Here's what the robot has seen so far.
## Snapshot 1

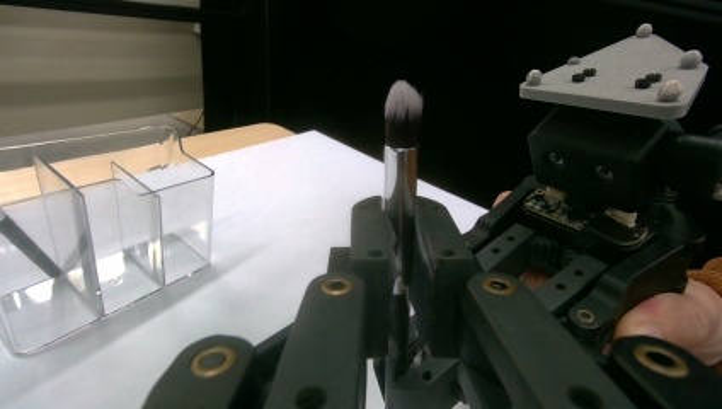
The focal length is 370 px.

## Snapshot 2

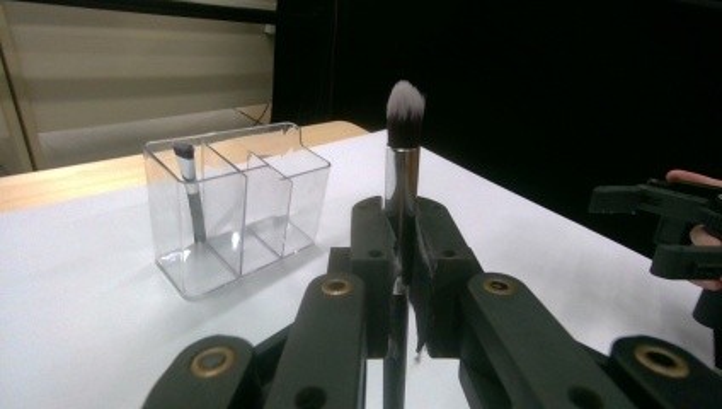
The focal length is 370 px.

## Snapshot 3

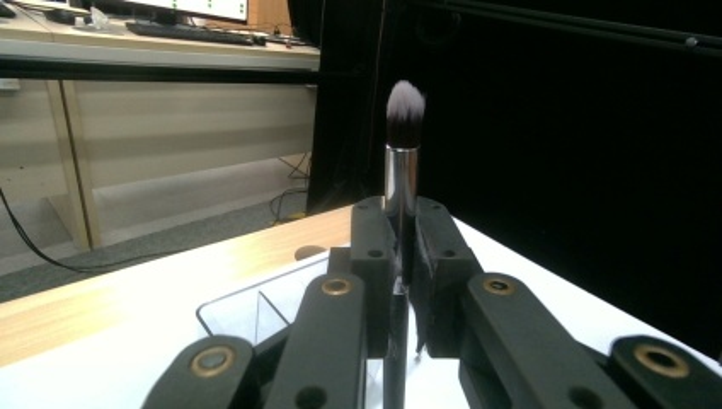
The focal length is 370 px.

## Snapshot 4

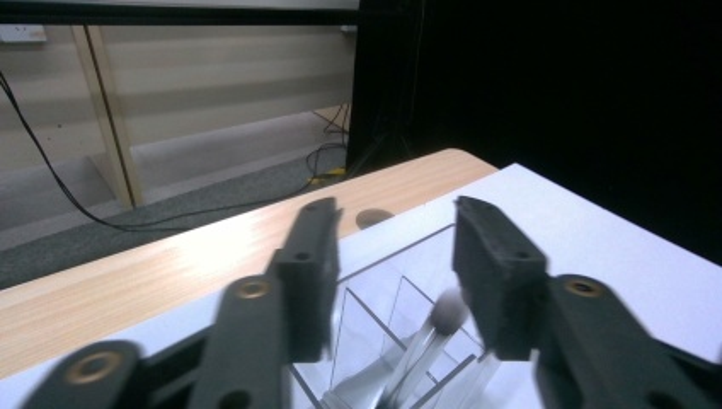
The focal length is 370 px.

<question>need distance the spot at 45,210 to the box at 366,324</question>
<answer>approx. 60 inches</answer>
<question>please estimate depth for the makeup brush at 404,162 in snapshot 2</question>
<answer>approx. 3 inches</answer>
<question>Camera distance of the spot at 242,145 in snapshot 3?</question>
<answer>approx. 62 inches</answer>
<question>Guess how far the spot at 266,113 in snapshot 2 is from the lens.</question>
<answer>approx. 78 inches</answer>
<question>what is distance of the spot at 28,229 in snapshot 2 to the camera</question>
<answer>approx. 11 inches</answer>
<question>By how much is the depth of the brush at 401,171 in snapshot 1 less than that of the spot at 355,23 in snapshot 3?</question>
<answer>45 inches</answer>
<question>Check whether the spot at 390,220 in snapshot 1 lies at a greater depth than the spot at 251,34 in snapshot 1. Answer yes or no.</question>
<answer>no</answer>
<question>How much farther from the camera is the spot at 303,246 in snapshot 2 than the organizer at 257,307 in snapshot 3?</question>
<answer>4 inches</answer>
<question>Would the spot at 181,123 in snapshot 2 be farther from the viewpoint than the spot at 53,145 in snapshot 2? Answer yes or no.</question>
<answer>yes</answer>
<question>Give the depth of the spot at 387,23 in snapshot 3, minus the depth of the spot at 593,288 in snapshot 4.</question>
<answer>47 inches</answer>
